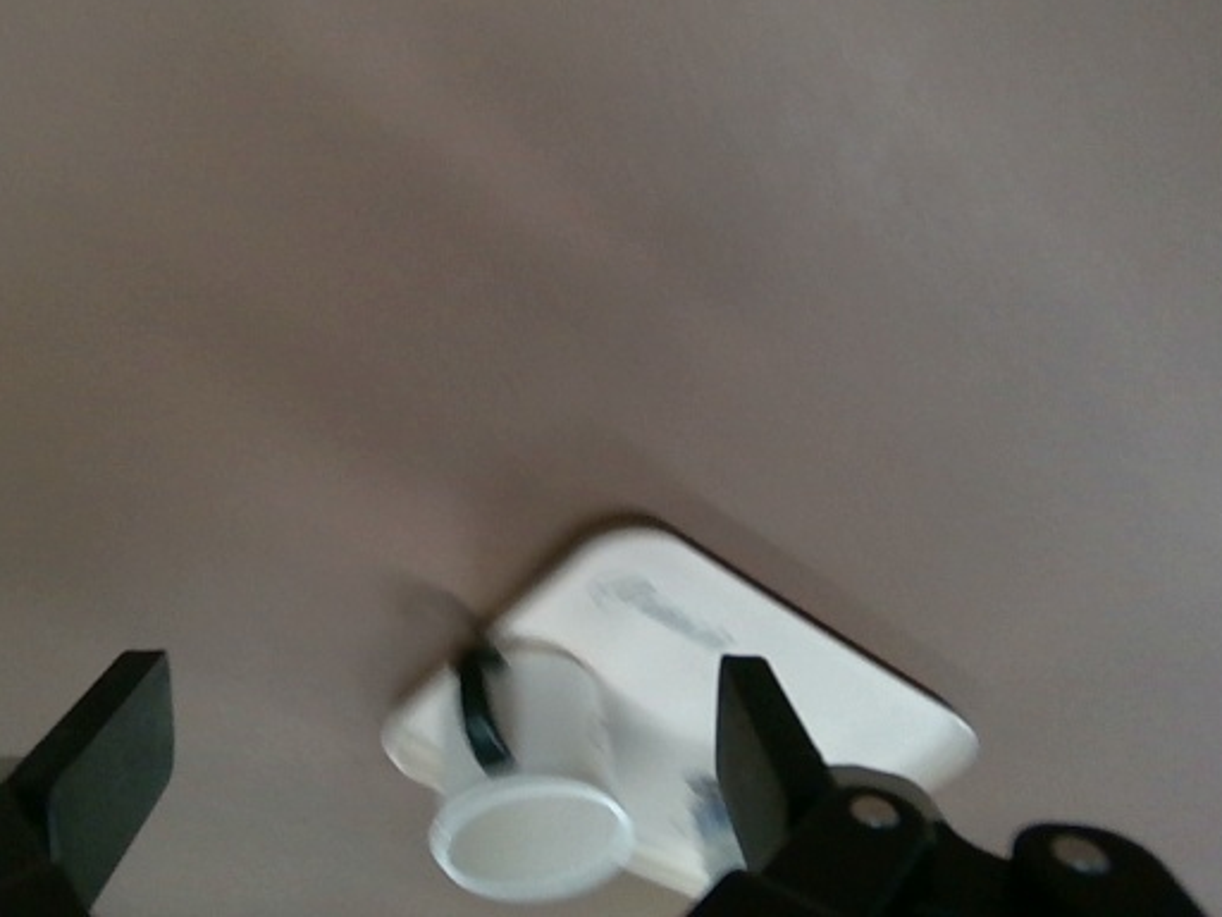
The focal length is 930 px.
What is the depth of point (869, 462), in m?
0.45
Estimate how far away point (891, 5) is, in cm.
34.0
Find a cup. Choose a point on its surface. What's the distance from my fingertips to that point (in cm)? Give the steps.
Where the fingertips would meet: at (443, 704), depth: about 16.4 cm
Cup: at (533, 827), depth: about 46.3 cm
Forward = object depth - fingertip depth = 46.3 - 16.4 = 29.9 cm
Right of the fingertips: about 2.6 cm
Down from the fingertips: about 17.6 cm
Total distance = sqrt(forward^2 + right^2 + down^2) = sqrt(29.9^2 + 2.6^2 + 17.6^2) = 34.8 cm
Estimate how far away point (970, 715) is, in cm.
56.1
